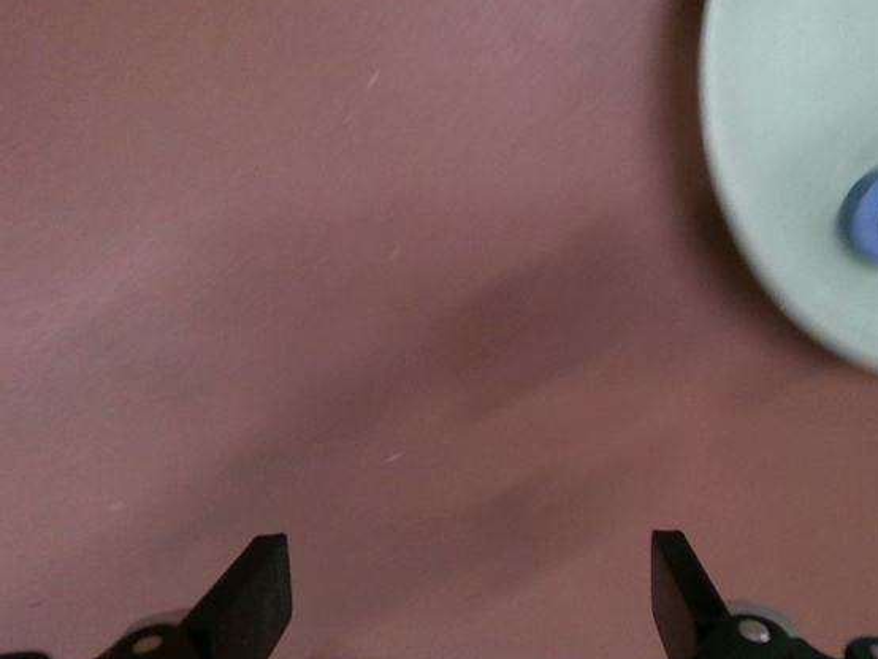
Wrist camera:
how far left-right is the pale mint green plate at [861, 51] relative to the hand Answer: About 4.6 in right, I think.
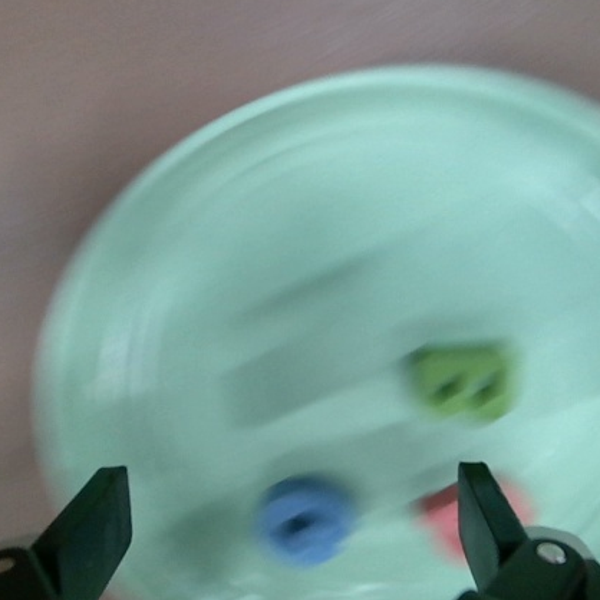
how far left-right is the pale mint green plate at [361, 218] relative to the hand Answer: About 0.8 in right, I think.
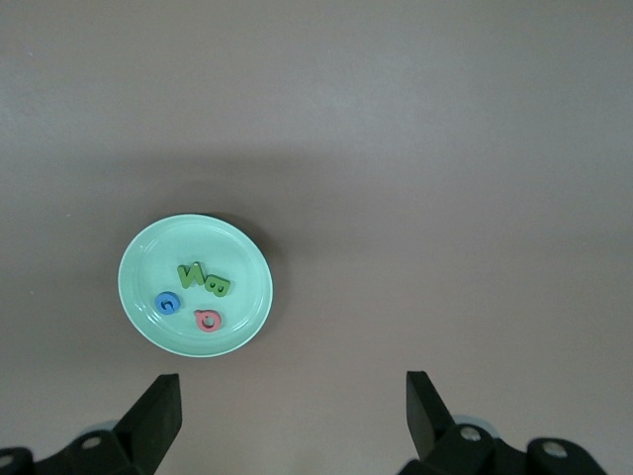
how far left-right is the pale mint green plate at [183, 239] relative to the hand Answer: About 6.4 in left, I think.
